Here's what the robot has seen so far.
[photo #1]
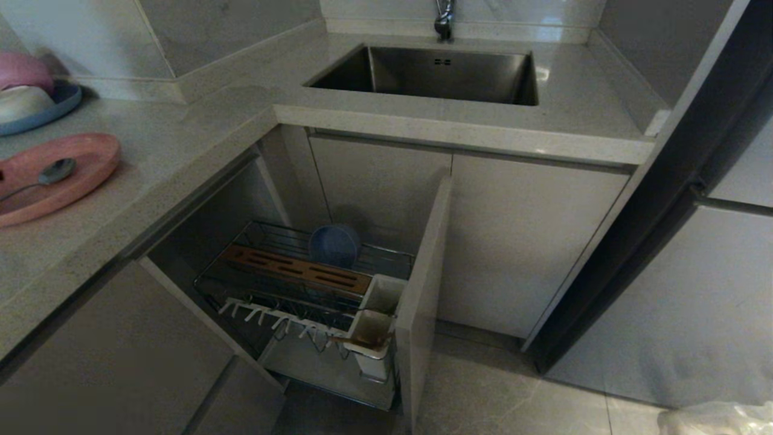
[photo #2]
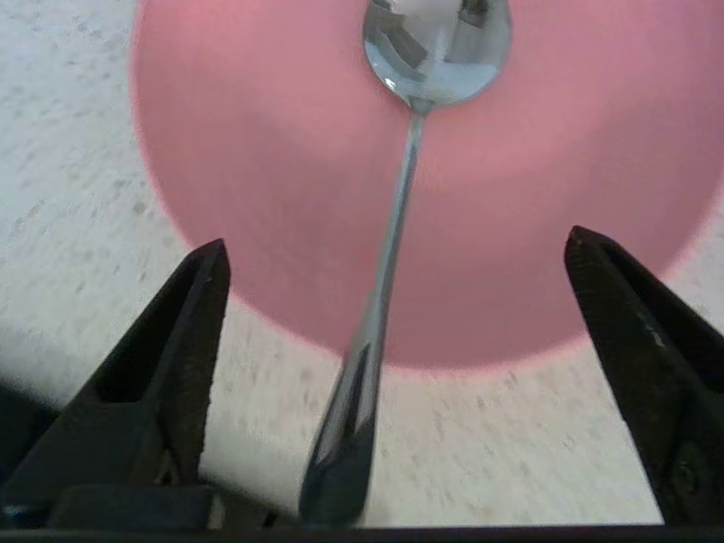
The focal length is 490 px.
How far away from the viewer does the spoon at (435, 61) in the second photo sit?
around 0.168 m

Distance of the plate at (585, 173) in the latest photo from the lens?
around 0.174 m

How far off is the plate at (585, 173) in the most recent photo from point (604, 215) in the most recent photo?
around 0.016 m

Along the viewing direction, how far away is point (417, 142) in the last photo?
around 0.173 m

